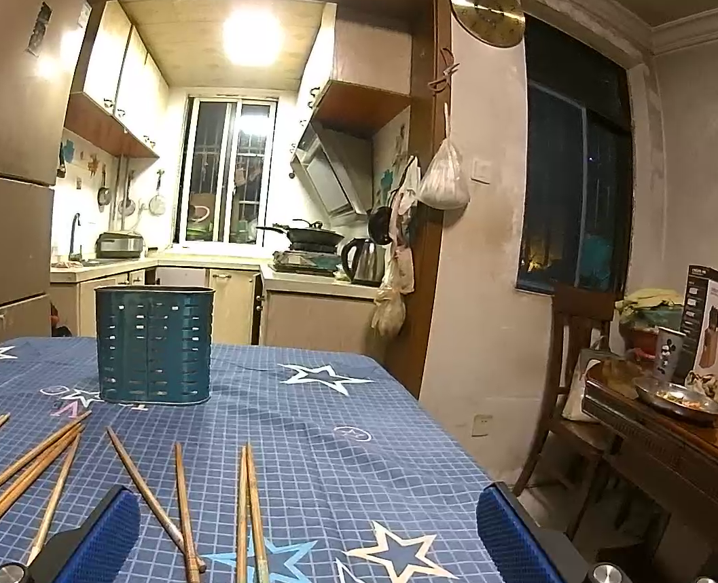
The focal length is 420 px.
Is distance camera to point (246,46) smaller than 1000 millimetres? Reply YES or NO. NO
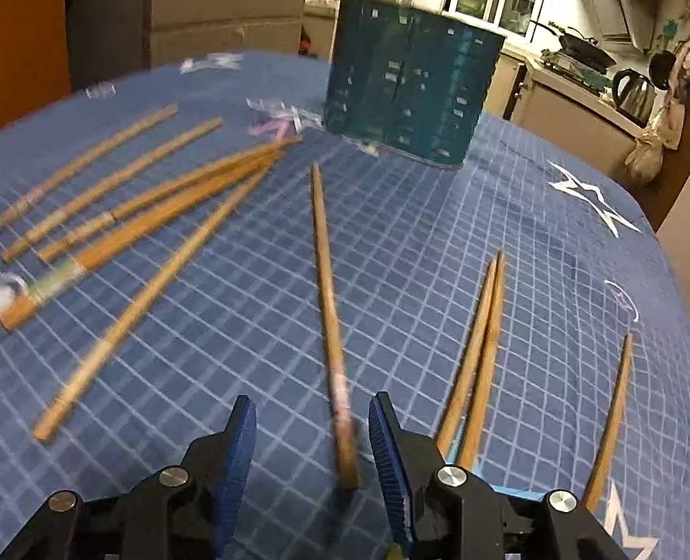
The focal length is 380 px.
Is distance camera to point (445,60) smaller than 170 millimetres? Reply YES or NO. NO
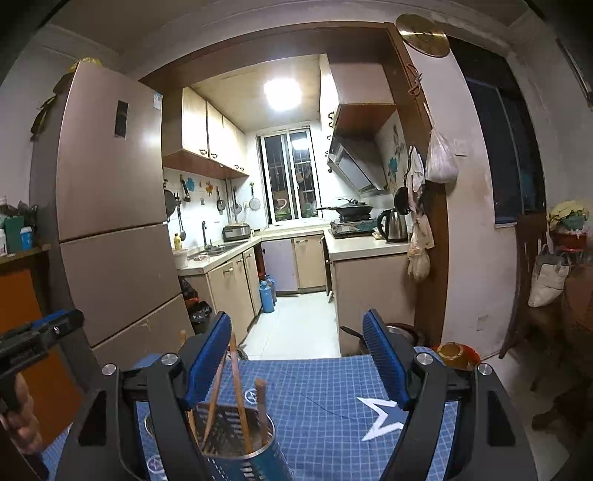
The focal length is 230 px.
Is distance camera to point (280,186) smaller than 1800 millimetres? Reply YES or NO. NO
